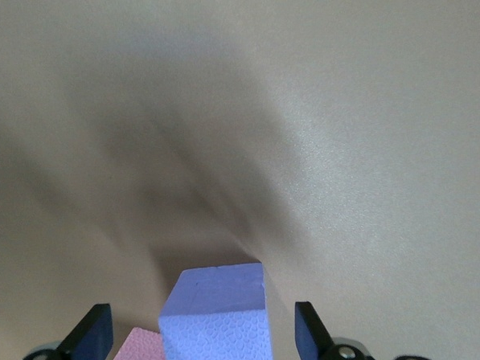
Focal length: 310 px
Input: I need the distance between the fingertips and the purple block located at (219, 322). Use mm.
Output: 12 millimeters
